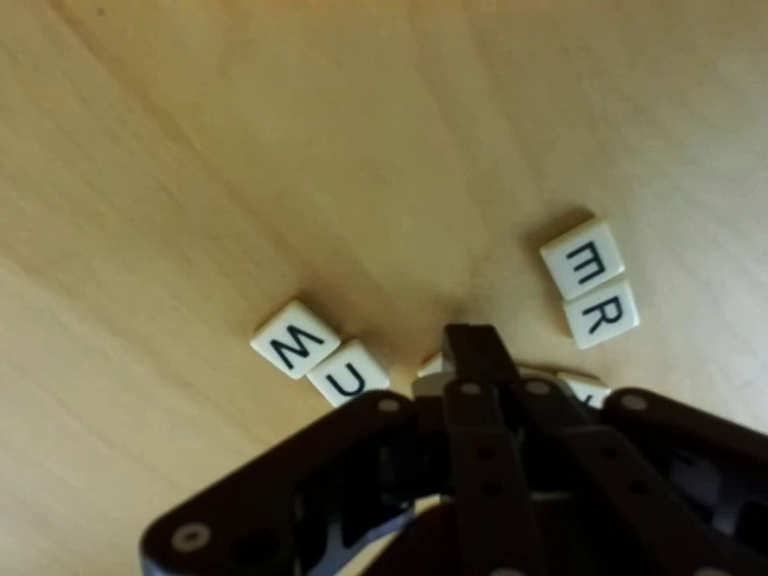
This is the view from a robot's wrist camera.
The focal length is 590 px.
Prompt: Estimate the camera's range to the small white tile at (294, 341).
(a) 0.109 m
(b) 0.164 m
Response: b

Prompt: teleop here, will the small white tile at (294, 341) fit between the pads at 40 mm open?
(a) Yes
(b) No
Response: a

